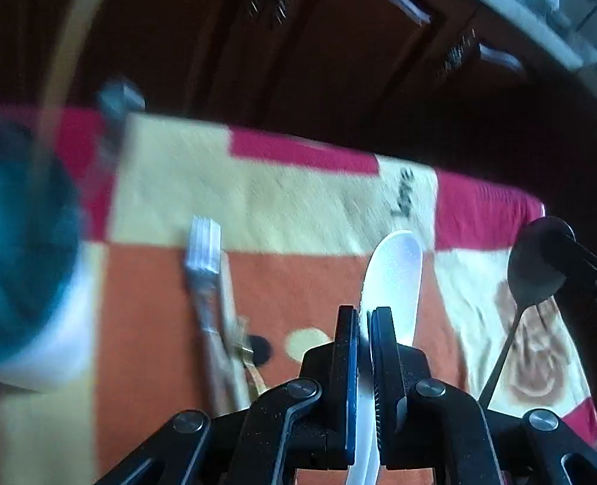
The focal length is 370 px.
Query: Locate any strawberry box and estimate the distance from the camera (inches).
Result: can't see any strawberry box
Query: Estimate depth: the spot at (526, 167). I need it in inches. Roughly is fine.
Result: 33 inches
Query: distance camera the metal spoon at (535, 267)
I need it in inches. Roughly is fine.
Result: 7 inches
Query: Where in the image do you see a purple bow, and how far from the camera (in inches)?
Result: not in this picture
